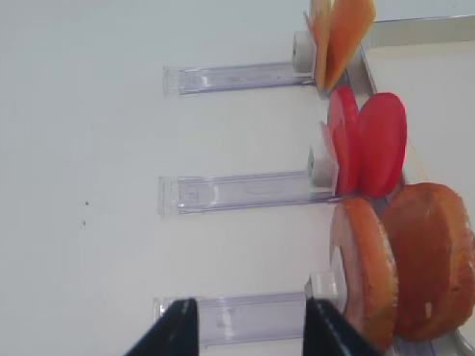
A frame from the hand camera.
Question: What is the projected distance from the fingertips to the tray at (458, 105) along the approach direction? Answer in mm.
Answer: 346mm

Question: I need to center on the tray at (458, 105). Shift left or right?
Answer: Right

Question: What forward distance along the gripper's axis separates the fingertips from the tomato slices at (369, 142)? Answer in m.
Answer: 0.241m

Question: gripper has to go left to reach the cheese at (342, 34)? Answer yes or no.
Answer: No

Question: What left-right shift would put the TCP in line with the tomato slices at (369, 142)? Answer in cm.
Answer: Right 9.2cm

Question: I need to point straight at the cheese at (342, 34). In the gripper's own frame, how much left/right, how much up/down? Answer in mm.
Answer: Right 87mm; up 61mm

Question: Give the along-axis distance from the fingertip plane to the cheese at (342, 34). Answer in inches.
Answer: 13.7in

